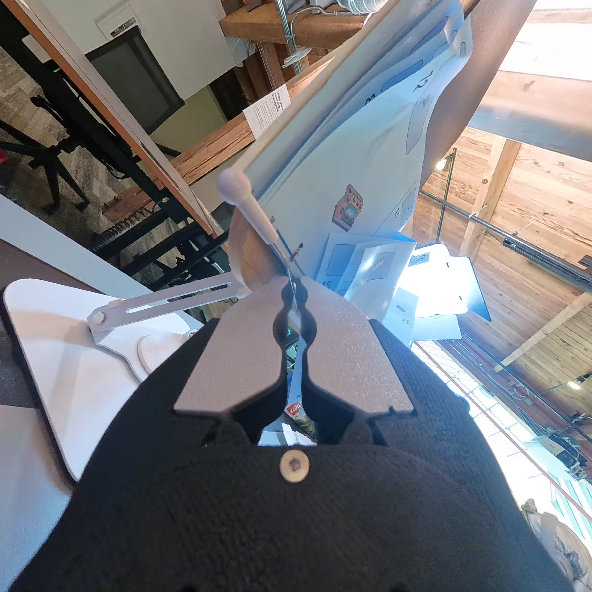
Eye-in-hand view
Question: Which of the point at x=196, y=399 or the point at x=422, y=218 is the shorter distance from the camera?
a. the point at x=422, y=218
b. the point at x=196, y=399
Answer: b

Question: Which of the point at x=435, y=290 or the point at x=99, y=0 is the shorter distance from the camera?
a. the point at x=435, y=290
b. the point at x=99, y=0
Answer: a

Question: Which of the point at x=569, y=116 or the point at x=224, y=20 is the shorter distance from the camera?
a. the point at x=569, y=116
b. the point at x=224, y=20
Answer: a

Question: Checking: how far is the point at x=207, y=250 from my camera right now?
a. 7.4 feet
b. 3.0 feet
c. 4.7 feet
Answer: c

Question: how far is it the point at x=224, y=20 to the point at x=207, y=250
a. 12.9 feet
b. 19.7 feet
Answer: b

